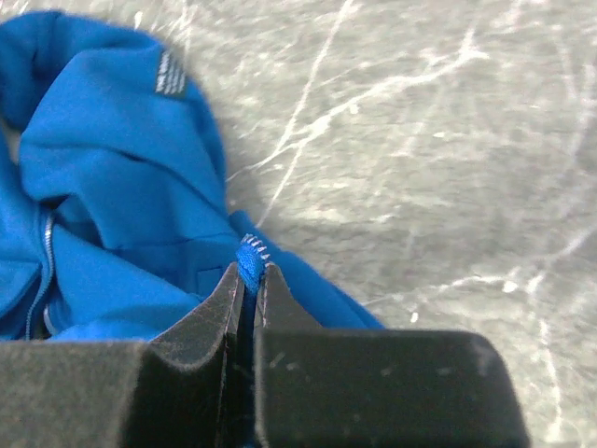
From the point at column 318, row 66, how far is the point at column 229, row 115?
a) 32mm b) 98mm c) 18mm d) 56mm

b)

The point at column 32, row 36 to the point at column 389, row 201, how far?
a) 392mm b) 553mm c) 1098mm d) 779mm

a)

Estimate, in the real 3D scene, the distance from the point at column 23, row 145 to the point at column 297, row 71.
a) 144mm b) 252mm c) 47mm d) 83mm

b)

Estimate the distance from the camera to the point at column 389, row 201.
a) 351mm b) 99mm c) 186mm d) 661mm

a)

